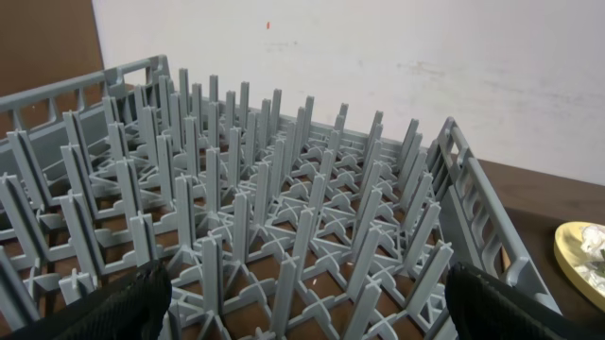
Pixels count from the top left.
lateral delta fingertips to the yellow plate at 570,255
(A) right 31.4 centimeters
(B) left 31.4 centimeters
(A) right 31.4 centimeters
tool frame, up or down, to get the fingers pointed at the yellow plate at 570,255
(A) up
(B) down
(B) down
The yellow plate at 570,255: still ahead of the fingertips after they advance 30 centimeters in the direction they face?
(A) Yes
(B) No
(B) No
